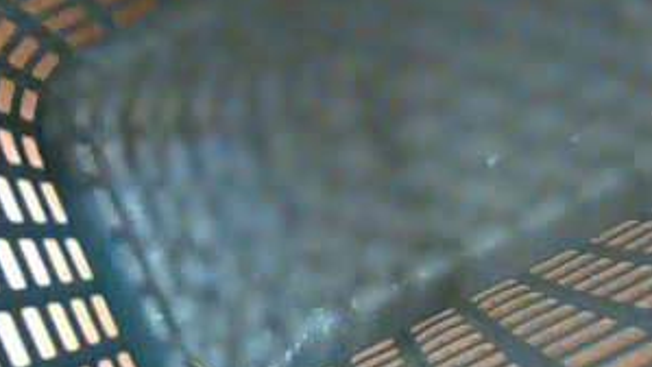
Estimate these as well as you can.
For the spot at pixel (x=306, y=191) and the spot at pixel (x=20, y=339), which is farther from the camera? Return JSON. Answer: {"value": "spot at pixel (x=306, y=191)"}
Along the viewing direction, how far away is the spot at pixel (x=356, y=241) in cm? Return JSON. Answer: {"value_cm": 41.1}
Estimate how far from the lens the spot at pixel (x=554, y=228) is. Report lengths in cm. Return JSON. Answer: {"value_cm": 40.5}
